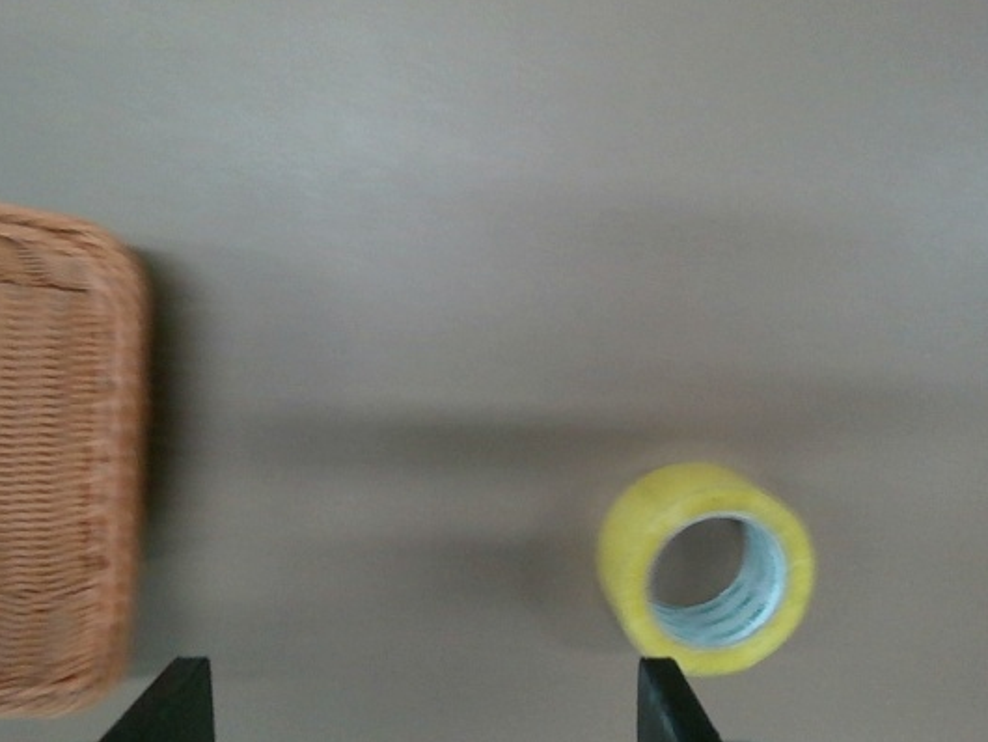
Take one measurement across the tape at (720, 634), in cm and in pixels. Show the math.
True size ≈ 11.8 cm
Opposite edges: (608, 512), (793, 630)
Apparent size = √((793 - 608)² + (630 - 512)²) = 219 px
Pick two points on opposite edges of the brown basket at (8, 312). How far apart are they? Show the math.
True size ≈ 24.0 cm
Opposite edges: (8, 207), (8, 713)
Apparent size = 713 - 207 = 506 px
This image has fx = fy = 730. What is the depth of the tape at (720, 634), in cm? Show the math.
Distance = focal length × true size / apparent size = 730 × 11.8 / 219 = 39.3 cm
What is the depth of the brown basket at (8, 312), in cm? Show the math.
Distance = focal length × true size / apparent size = 730 × 24.0 / 506 = 34.6 cm
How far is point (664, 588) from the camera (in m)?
0.429
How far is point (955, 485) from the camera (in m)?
0.432
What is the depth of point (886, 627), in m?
0.447
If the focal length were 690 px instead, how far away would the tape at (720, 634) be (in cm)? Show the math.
Distance = focal length × true size / apparent size = 690 × 11.8 / 219 = 37.2 cm
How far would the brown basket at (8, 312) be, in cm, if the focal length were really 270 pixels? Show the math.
Distance = focal length × true size / apparent size = 270 × 24.0 / 506 = 12.8 cm
